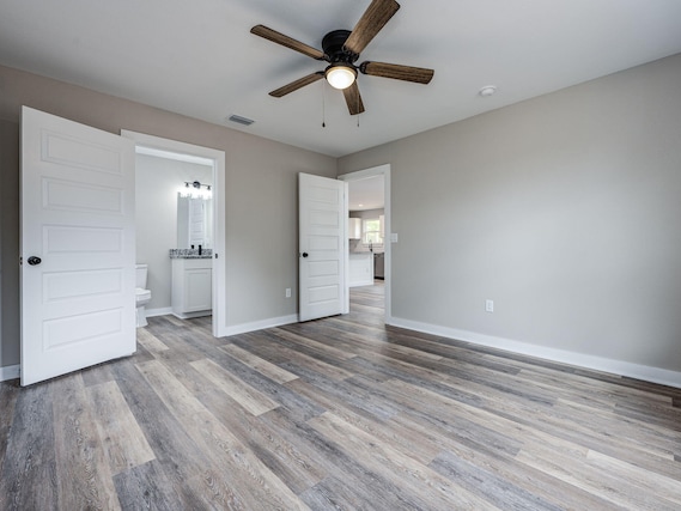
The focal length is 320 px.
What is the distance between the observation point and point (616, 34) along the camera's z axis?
2151 mm

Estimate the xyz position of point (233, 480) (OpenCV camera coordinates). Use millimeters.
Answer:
(-480, 1014, 1442)

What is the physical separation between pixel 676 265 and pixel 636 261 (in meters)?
0.22

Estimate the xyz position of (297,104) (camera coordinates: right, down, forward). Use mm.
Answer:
(-431, -1503, 3197)

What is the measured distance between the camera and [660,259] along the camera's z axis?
2.46m

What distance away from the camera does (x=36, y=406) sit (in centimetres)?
209

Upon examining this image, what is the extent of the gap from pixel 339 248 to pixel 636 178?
338 cm

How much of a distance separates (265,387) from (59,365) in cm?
169

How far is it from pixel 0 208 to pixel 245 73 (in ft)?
7.24

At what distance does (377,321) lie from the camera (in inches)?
179

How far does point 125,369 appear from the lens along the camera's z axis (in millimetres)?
2743

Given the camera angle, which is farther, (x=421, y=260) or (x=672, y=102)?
(x=421, y=260)

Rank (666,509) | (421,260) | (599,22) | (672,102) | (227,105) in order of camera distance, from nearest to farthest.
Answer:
1. (666,509)
2. (599,22)
3. (672,102)
4. (227,105)
5. (421,260)

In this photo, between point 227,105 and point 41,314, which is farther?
point 227,105

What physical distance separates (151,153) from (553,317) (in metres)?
5.58

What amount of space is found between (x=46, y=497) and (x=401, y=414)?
175cm

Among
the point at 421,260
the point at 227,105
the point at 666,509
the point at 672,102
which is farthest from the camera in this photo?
the point at 421,260

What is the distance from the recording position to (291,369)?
2755 millimetres

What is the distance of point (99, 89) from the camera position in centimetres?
288

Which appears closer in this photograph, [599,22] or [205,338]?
[599,22]

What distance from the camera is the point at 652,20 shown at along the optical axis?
2029mm

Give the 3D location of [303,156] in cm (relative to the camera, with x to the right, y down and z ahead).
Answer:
(-54, -144, 465)

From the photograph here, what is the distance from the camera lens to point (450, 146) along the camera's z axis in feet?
12.1
